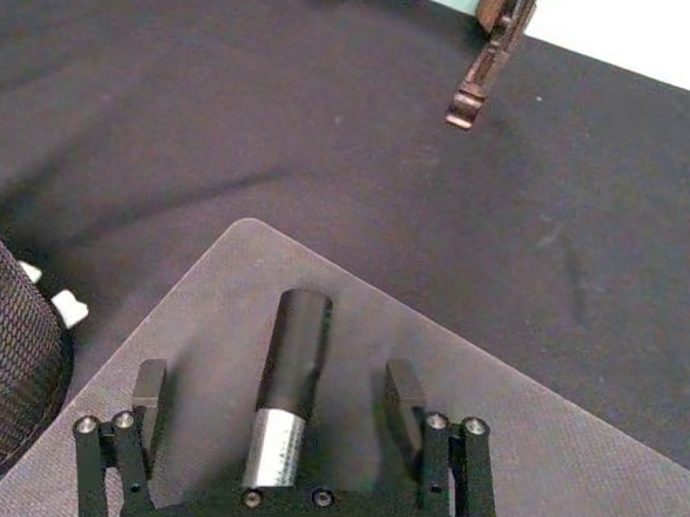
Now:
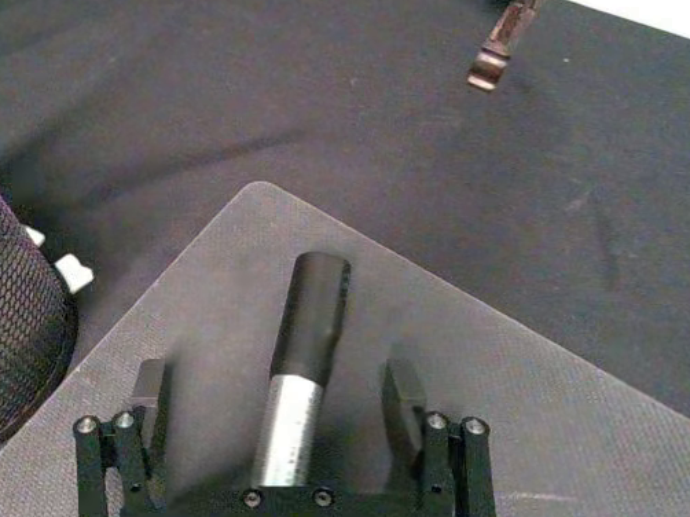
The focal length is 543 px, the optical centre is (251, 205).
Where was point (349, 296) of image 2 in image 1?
[332, 330]
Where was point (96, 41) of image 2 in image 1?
[91, 79]
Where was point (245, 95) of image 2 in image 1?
[234, 133]
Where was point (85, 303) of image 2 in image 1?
[81, 338]
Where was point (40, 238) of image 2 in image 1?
[37, 275]
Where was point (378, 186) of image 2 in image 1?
[360, 222]
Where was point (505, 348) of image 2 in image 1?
[478, 380]
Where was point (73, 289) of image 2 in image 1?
[69, 324]
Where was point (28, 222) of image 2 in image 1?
[25, 258]
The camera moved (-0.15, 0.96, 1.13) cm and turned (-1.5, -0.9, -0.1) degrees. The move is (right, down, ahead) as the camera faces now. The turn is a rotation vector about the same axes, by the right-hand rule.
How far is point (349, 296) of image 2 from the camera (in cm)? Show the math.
In image 1: (332, 330)
Lens distortion: small
With the camera's turn undone = (332, 330) rotated by (1.5, 0.9, 0.1) degrees = (340, 316)
Parallax in y = 316 - 296 = 20 px
Pixels from centre = 316 - 205 = 111 px
Depth = (focal length * move down - pixels from centre * move ahead) / parallax = (543 * 0.96 - 111 * 1.13) / 20 = (521.28 - 125.43) / 20 = 395.85 / 20 = 19.8 cm
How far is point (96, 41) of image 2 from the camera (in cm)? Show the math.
In image 1: (91, 79)
Lens distortion: small
With the camera's turn undone = (91, 79) rotated by (1.5, 0.9, 0.1) degrees = (99, 64)
Parallax in y = 64 - 41 = 23 px
Pixels from centre = 64 - 205 = -141 px
Depth = (focal length * move down - pixels from centre * move ahead) / parallax = (543 * 0.96 - (-141) * 1.13) / 23 = (521.28 - (-159.33)) / 23 = 680.61 / 23 = 29.6 cm
